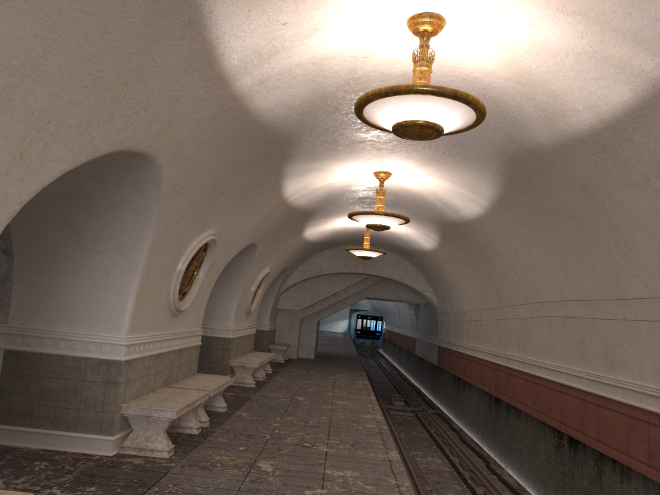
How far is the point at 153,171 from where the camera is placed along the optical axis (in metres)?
5.23

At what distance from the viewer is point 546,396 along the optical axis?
898 cm

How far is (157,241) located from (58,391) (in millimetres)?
1877

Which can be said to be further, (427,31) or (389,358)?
(389,358)

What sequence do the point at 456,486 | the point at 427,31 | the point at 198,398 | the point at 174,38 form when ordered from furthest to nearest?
1. the point at 456,486
2. the point at 198,398
3. the point at 427,31
4. the point at 174,38

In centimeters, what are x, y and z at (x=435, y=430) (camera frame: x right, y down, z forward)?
(262, 454, 1420)

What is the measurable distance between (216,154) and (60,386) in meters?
2.95

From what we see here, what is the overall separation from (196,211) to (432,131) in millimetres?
3440

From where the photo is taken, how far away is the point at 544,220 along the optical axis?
7.51 m

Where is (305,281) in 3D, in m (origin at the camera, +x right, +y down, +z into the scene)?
(-0.85, 1.16, 19.57)

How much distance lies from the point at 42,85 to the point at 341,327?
176 ft

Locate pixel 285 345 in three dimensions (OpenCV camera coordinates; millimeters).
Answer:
(-1466, 3216, 18700)

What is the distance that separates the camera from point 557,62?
15.0 feet

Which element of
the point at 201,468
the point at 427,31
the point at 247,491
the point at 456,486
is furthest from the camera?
the point at 456,486

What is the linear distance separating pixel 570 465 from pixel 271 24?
727cm

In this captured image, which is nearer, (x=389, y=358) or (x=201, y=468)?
(x=201, y=468)

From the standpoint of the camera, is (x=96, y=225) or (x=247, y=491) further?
(x=96, y=225)

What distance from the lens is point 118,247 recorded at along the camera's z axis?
603 centimetres

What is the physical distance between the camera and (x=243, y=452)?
258 inches

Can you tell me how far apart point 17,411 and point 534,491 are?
7.83 metres

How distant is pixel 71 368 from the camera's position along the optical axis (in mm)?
6051

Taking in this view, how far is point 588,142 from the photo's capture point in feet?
17.6

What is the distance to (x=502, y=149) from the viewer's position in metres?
6.67
